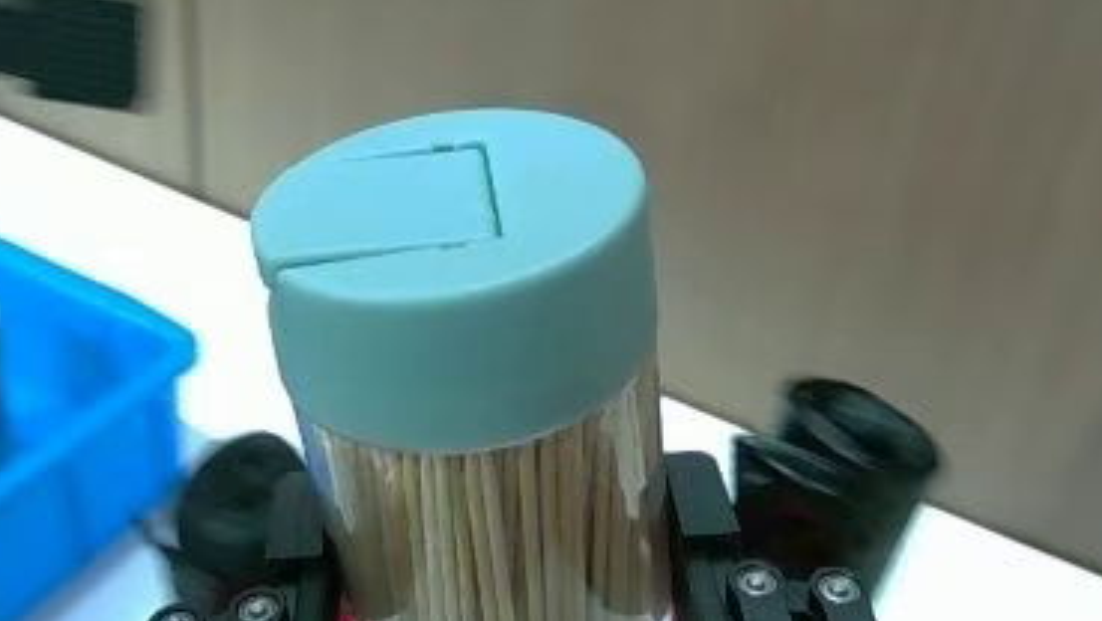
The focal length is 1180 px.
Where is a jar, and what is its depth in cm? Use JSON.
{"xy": [455, 258], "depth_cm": 11.7}
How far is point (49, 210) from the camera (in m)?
0.694
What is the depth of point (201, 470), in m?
0.285
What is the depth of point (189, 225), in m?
0.686
